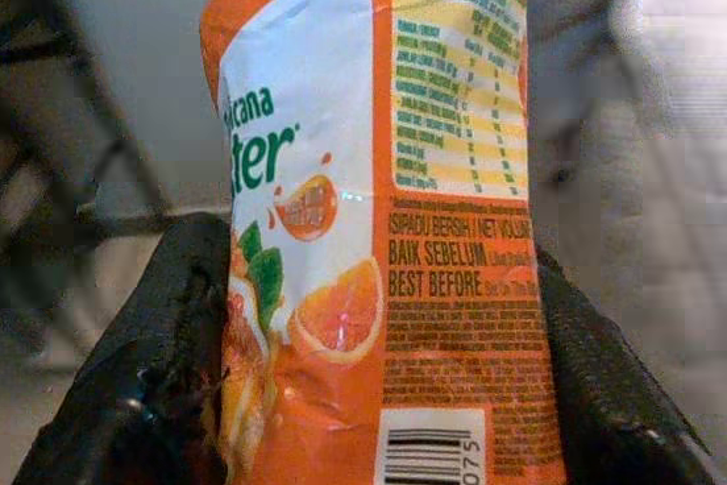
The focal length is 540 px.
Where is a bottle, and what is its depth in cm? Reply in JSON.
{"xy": [389, 390], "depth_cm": 6.0}
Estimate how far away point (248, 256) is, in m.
0.069
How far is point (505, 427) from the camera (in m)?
0.062
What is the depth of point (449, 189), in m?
0.065
